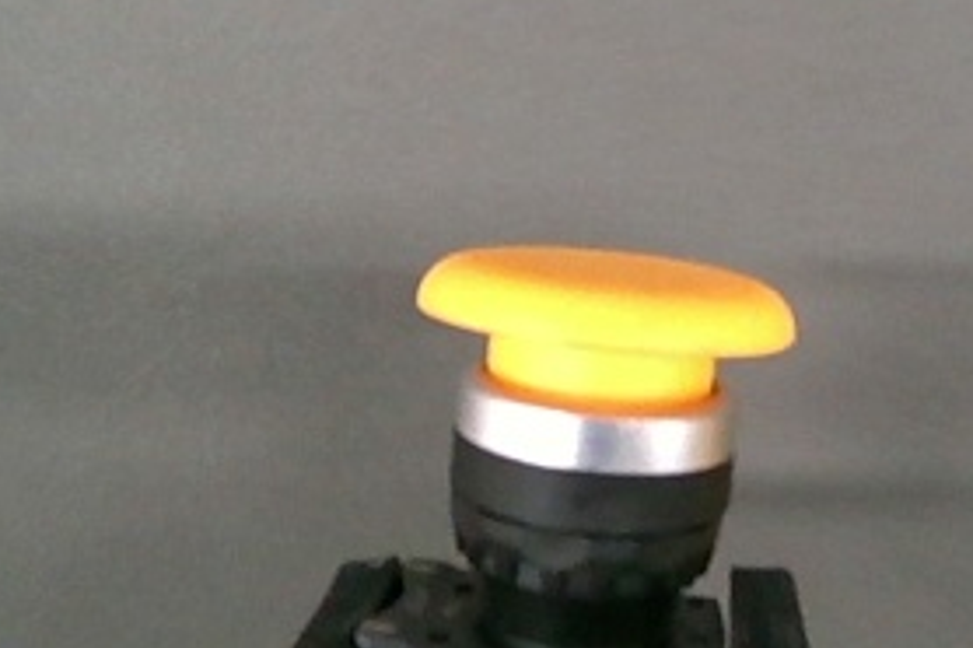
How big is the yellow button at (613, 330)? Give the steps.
Real size ≈ 3.6 cm
Edge pixels: (433, 317), (790, 343)
Size in pixels = √((790 − 433)² + (343 − 317)²) = 358 px
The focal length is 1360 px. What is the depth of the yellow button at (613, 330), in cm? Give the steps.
Distance from the camera = focal length × real size / size in pixels = 1360 × 3.6 / 358 = 13.7 cm
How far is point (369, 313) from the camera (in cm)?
22.8
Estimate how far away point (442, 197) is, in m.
0.224
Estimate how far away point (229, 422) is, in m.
0.233
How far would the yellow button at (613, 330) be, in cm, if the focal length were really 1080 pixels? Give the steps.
Distance from the camera = focal length × real size / size in pixels = 1080 × 3.6 / 358 = 10.9 cm
